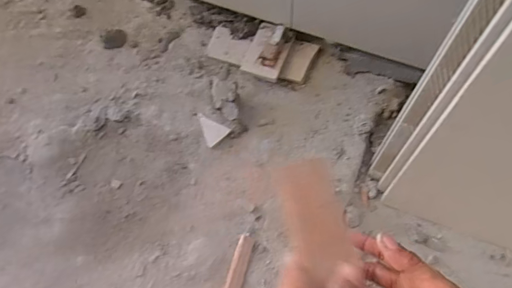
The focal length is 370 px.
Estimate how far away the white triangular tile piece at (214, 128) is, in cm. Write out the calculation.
Edges: (197, 114), (230, 131)
Physical size ~ 5.3 cm
Size in the image = sqrt((230 - 197)**2 + (131 - 114)**2) = 37 px
Distance from the camera = focal length * physical size / size in the image = 370 * 5.3 / 37 = 53.0 cm
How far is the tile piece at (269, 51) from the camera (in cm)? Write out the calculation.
Edges: (281, 25), (259, 77)
Physical size ~ 8.3 cm
Size in the image = sqrt((281 - 259)**2 + (77 - 25)**2) = 56 px
Distance from the camera = focal length * physical size / size in the image = 370 * 8.3 / 56 = 54.8 cm
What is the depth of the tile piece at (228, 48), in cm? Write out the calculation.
Edges: (210, 39), (245, 54)
Physical size ~ 5.8 cm
Size in the image = sqrt((245 - 210)**2 + (54 - 39)**2) = 38 px
Distance from the camera = focal length * physical size / size in the image = 370 * 5.8 / 38 = 56.5 cm
